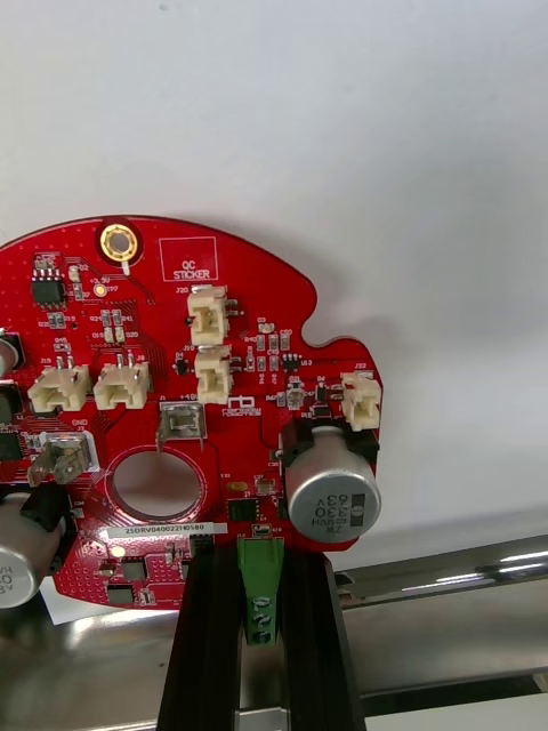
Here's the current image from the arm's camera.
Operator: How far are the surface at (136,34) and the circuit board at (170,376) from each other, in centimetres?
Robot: 6.0
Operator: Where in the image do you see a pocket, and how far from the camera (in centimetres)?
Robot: no pocket in view
